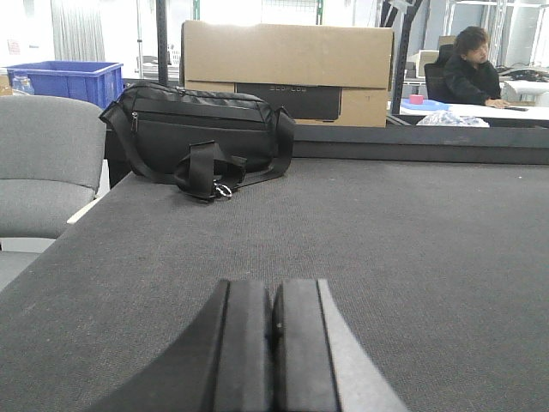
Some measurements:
Query: Has the blue bin near x=65, y=81 got more than 1000mm of space between it and the camera? True or false?
Result: True
Query: Has the cardboard box near x=286, y=69 got more than 2000mm of space between it and the camera? True or false?
Result: False
Query: Has the surface at x=115, y=324 got more than 200mm of space between it and the camera? True or false?
Result: True
Query: Has the surface at x=457, y=192 got more than 400mm of space between it and the camera? True or false?
Result: True
Query: Has the surface at x=444, y=238 got more than 300mm of space between it and the camera? True or false?
Result: True
Query: Has the surface at x=158, y=367 got more than 160mm of space between it and the camera? True or false?
Result: False
